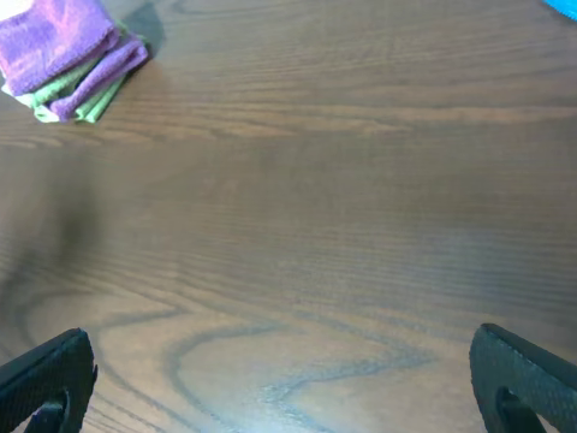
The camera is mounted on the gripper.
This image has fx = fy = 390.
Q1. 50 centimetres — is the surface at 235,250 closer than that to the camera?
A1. yes

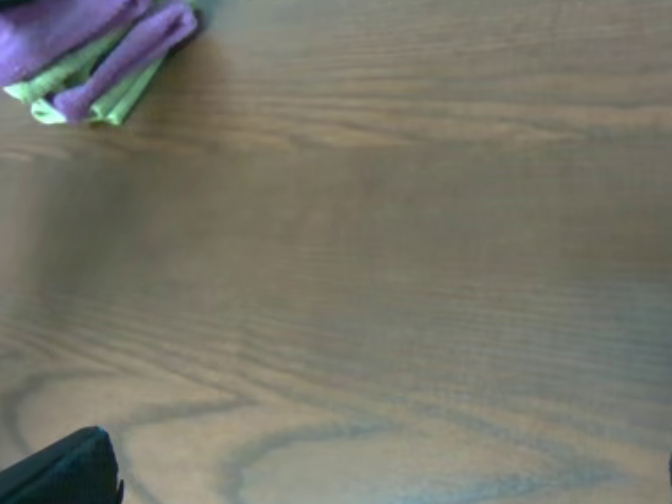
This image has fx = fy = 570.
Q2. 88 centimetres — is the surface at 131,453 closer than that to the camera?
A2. yes

